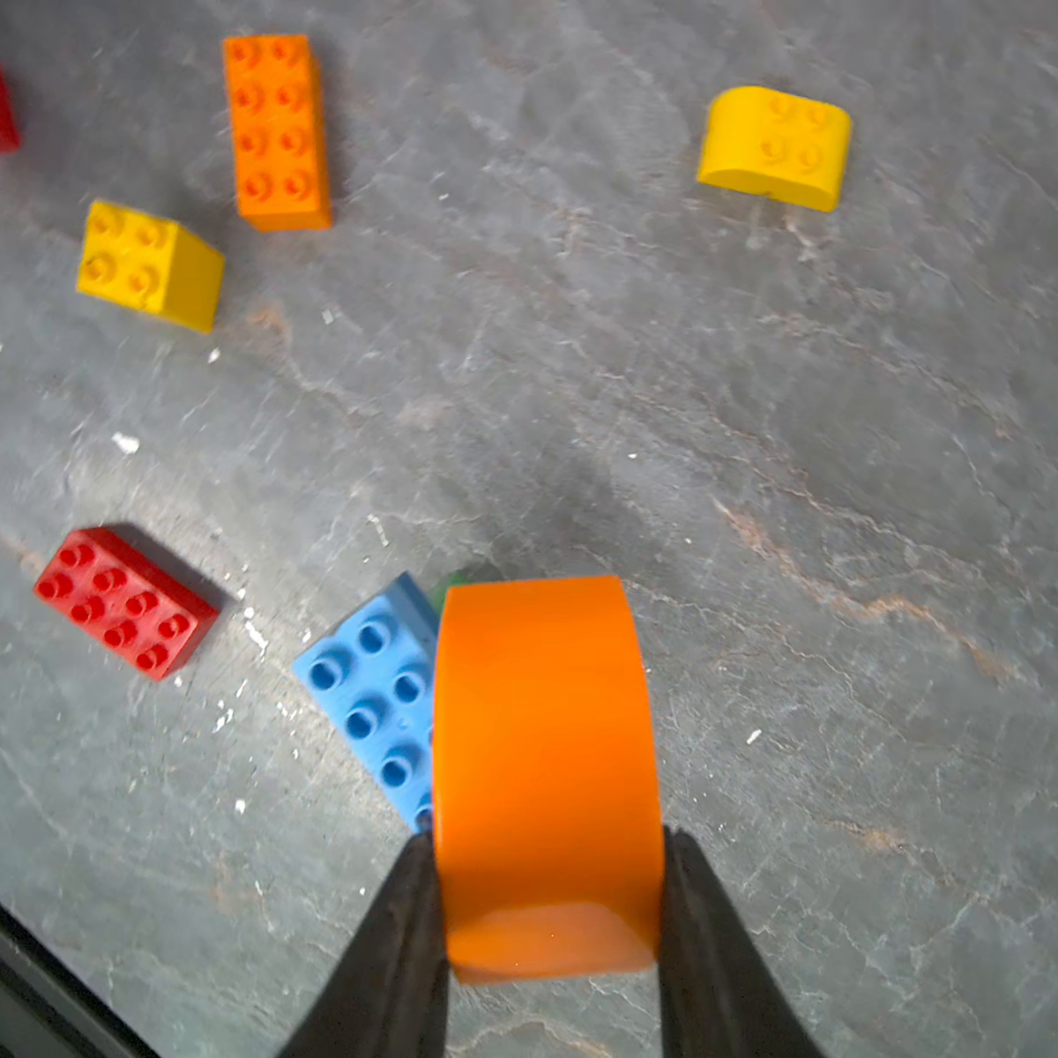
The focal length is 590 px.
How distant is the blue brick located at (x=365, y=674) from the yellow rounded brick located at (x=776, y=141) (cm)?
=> 25.2
